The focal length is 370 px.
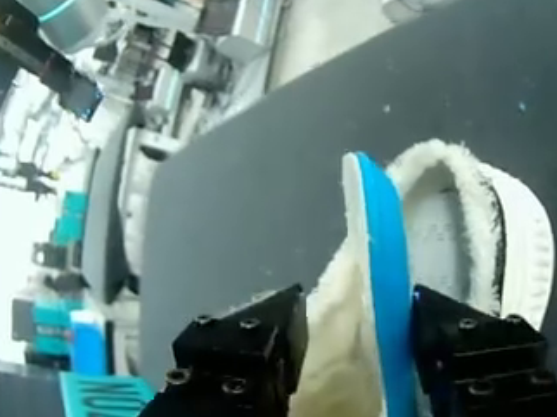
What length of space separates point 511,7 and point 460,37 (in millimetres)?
36

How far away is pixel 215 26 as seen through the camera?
5.709 ft

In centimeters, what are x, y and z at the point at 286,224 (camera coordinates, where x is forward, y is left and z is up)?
(28.6, -0.6, -1.2)

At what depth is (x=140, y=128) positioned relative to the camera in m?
1.255

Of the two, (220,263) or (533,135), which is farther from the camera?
(220,263)

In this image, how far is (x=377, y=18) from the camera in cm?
126.9

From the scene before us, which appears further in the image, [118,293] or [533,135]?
[118,293]

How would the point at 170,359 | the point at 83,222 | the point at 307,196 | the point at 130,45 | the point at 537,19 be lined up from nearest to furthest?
the point at 537,19, the point at 307,196, the point at 170,359, the point at 83,222, the point at 130,45

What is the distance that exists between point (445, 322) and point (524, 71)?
0.137 metres

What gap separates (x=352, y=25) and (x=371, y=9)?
0.369ft

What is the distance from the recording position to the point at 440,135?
18.2 centimetres

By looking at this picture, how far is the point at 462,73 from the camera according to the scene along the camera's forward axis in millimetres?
173

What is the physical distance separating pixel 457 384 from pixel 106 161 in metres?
1.716

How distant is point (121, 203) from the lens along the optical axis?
46.33 inches

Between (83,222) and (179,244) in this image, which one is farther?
(83,222)

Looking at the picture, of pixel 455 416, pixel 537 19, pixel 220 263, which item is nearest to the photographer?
pixel 455 416

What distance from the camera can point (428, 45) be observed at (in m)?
0.196

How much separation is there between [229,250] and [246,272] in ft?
0.134

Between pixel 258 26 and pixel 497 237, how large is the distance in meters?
1.961

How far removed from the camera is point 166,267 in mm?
517

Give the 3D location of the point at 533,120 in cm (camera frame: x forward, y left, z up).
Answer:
(13.7, -11.8, 3.9)

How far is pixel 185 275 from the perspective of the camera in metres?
0.451

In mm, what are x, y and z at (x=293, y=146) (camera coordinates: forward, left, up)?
(296, -12, 50)
